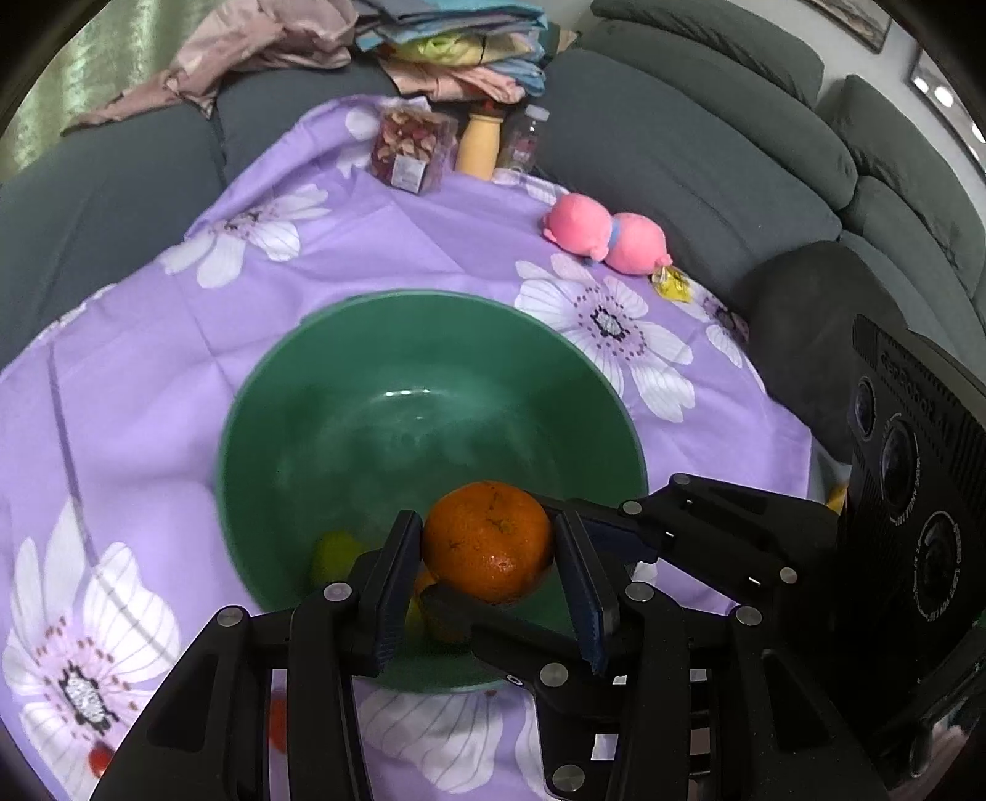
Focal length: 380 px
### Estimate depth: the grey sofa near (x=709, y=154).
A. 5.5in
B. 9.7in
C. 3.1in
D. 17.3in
D. 17.3in

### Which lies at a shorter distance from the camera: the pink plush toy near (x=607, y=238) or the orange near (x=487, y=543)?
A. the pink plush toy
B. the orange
B. the orange

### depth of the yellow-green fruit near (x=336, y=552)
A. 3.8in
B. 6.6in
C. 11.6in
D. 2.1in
B. 6.6in

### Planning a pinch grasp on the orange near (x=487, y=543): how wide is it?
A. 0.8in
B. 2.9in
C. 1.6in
C. 1.6in

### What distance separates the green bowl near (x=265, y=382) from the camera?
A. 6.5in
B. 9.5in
A. 6.5in

